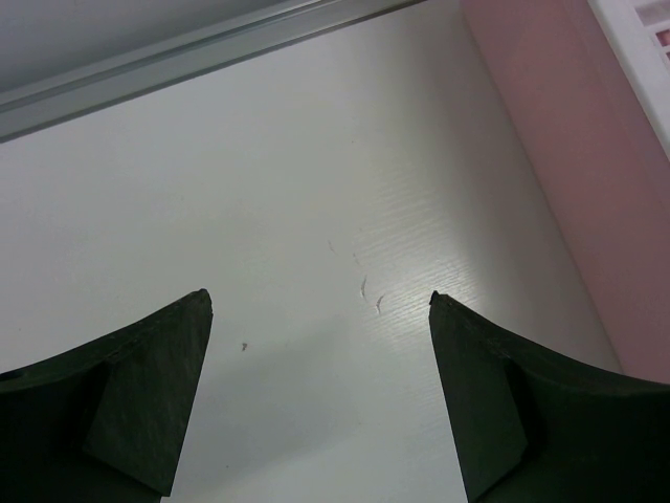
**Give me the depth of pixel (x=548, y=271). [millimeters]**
Approx. 319 mm.

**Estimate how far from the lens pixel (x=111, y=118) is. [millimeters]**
Approx. 338 mm.

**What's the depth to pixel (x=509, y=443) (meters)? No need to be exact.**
Approx. 0.08 m.

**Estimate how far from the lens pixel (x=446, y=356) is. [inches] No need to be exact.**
Approx. 5 in.

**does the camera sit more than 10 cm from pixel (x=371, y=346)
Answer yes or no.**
Yes.

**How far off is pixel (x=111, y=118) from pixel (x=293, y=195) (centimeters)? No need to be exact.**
Approx. 17 cm.

